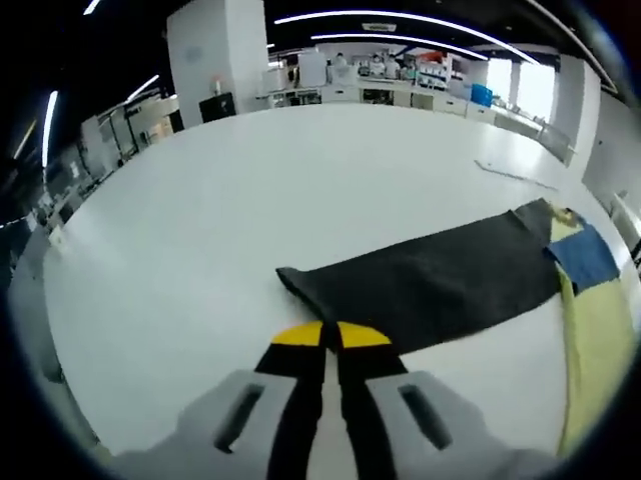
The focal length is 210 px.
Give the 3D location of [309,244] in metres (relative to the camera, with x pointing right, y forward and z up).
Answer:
(-0.019, 0.224, -0.006)

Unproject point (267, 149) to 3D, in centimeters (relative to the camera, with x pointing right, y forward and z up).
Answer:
(-13.9, 44.4, 20.5)

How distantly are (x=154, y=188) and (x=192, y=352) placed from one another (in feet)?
1.578

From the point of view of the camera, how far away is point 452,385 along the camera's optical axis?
10.8cm

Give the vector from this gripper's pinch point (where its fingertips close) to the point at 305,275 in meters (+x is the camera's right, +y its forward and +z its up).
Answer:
(-0.017, 0.056, 0.019)

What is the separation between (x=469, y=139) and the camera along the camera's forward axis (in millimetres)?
470

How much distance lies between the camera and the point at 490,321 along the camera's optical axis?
134 millimetres

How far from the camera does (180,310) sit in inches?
6.61

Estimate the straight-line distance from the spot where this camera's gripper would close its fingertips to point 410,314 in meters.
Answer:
0.068

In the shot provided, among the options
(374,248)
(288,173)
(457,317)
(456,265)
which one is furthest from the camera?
(288,173)

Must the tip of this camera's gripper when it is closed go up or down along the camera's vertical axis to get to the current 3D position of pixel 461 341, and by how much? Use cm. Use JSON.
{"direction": "down", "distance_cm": 3.2}

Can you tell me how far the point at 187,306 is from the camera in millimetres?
172

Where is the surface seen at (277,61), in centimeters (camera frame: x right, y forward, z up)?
(-125.8, 381.5, 441.9)

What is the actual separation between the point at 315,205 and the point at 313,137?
287mm

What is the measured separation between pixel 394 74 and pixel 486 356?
5779 mm

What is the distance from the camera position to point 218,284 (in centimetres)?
19.3

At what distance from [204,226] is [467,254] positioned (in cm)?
32.8

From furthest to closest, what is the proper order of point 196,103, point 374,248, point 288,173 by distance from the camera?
point 196,103
point 288,173
point 374,248

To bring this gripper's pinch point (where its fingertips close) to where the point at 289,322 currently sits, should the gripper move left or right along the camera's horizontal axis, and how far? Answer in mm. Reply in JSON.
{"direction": "left", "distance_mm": 29}

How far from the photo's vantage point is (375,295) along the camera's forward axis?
0.158m

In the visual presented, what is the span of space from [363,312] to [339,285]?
31mm

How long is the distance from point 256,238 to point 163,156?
77.4 cm

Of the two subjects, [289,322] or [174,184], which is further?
[174,184]

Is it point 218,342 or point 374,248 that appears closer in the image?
point 218,342

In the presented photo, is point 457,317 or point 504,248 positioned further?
point 504,248

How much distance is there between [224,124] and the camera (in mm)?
790

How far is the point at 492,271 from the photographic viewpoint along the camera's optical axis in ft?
0.537
